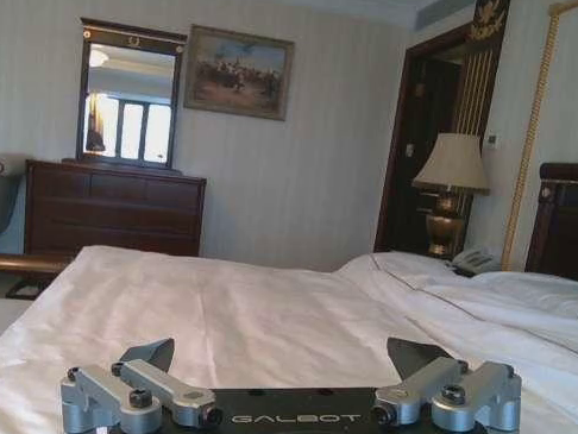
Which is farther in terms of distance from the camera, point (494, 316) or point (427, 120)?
point (427, 120)

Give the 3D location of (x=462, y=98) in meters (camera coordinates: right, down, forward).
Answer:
(1.120, -0.770, 3.171)

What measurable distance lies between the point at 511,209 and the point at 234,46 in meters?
2.29

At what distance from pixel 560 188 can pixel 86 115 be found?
301.5 cm

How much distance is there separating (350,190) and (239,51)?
143.5 centimetres

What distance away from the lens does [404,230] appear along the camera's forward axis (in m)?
3.96

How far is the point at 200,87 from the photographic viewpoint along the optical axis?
3.60 metres

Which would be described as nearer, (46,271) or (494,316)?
(494,316)

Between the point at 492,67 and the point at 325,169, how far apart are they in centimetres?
146.7

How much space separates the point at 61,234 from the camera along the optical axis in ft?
9.87

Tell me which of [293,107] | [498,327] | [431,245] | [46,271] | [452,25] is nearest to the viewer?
[498,327]

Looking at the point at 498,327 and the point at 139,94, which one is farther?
the point at 139,94

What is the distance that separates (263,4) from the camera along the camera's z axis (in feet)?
11.99

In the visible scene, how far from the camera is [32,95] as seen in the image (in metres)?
3.28

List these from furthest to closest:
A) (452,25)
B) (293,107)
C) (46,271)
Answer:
(293,107) > (452,25) > (46,271)

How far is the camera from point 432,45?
3608mm

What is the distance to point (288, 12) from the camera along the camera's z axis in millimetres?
3718

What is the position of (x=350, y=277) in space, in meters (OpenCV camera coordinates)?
(0.237, 0.239, 1.849)

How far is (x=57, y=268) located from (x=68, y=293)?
0.55 meters

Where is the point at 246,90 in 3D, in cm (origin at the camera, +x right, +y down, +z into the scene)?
(-33.4, -97.9, 369.5)

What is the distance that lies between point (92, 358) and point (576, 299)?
167.6 centimetres

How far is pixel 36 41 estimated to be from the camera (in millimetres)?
3248

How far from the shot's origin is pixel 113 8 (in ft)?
11.04
